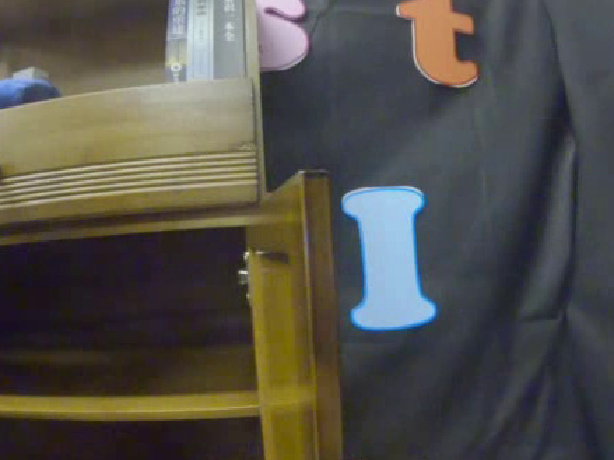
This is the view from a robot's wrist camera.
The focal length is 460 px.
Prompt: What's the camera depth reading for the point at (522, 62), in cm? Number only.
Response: 94.0

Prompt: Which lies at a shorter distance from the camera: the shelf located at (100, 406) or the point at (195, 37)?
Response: shelf located at (100, 406)

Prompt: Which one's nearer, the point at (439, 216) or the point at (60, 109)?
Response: point at (60, 109)

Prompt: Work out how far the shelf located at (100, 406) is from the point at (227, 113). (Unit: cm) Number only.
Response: 37.4

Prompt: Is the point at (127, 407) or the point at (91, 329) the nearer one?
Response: point at (127, 407)

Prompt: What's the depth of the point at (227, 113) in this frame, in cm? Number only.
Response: 41.9

